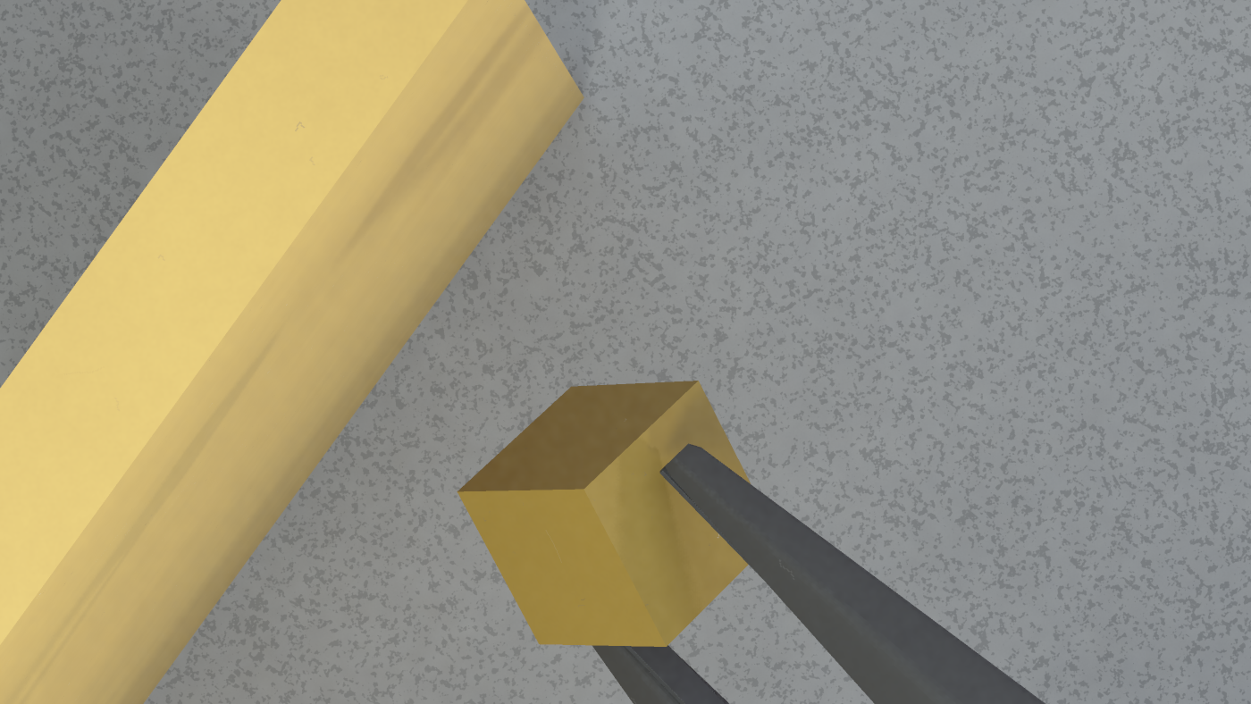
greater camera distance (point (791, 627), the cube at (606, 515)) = point (791, 627)
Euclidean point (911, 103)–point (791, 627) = 20.9 centimeters
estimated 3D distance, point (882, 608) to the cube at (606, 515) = 4.5 centimeters
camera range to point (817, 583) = 65.5 centimeters
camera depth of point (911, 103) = 166.3 centimeters
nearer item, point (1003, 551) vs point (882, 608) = point (882, 608)
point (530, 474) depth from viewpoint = 67.3 centimeters
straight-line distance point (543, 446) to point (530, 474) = 0.9 centimeters
